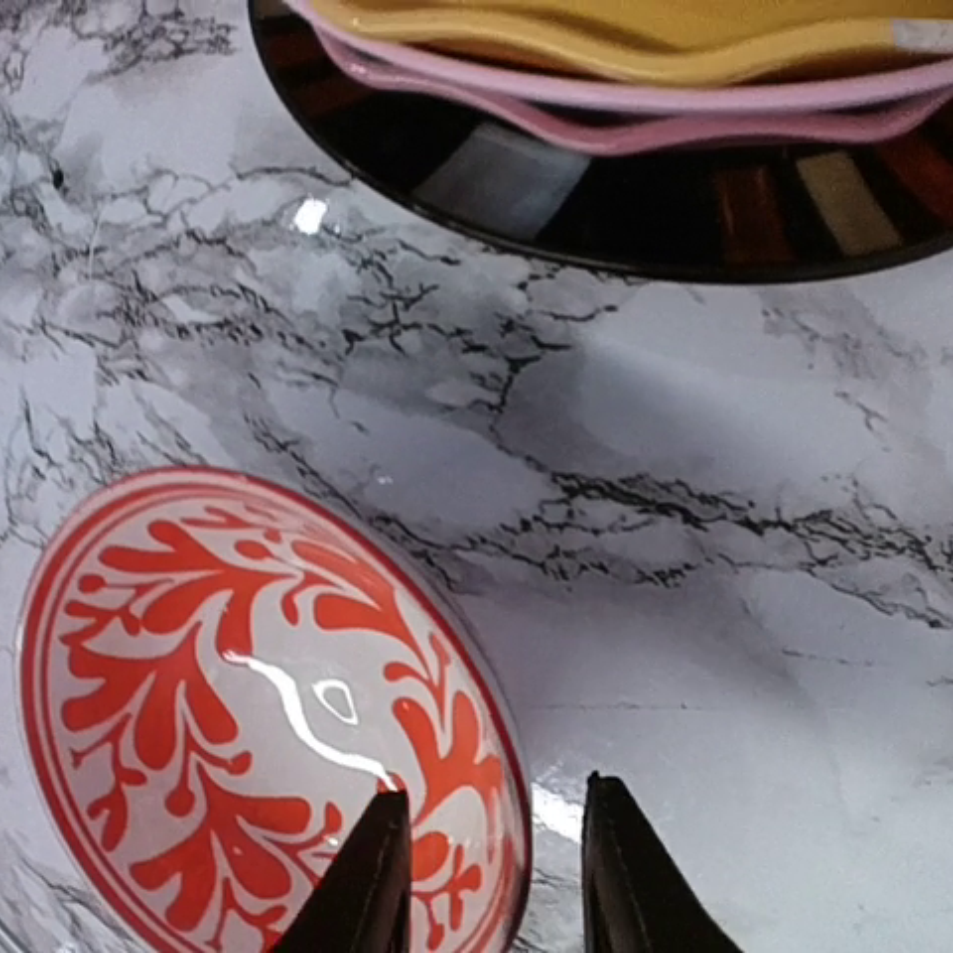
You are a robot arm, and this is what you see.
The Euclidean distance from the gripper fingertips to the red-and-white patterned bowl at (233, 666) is 0.084 m.
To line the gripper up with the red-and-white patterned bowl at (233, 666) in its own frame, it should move 0.061 m left and 0.021 m down.
